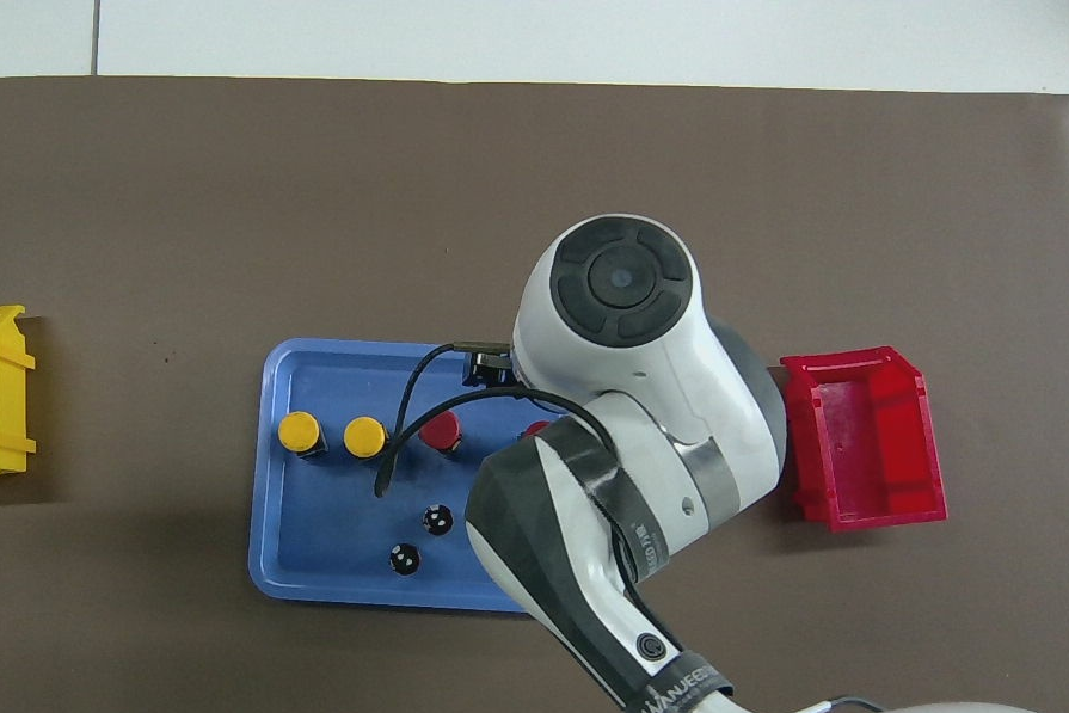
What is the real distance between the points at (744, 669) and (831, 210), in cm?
49.6
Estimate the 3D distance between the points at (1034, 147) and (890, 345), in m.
0.274
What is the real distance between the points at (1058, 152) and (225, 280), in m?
0.913
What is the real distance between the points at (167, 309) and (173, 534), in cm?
23.9
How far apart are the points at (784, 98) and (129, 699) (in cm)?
93.7
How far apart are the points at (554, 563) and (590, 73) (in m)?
0.685
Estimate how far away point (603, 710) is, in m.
0.823
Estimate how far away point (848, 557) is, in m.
0.843
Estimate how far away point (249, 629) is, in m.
0.837
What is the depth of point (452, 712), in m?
0.823
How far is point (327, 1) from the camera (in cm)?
91.5
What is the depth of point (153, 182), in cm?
88.5
